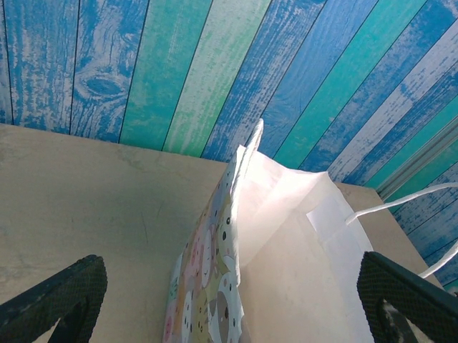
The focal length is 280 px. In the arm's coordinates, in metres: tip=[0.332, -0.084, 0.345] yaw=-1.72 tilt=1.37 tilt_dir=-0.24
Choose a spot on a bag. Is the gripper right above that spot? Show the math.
Bag: pixel (286, 265)
Going straight down, the gripper lands: below the image
Offset right in the image ≈ 0.154 m
Offset up in the image ≈ 0.142 m
Image right, in the arm's axes = (cos(yaw), sin(yaw)) = (cos(-1.72), sin(-1.72)) = (-0.149, -0.989)
Image up, in the arm's axes = (-sin(yaw), cos(yaw)) = (0.989, -0.149)
Move = offset right × image right + offset up × image up = 0.154 × (-0.149, -0.989) + 0.142 × (0.989, -0.149) = (0.117, -0.173) m
Target = tip + move = (0.332, -0.084) + (0.117, -0.173) = (0.449, -0.257) m
Length of the move = √(0.117² + (-0.173)²) = 0.209 m
Lined up (within 0.02 m)? 0.209 ≥ 0.02, so no
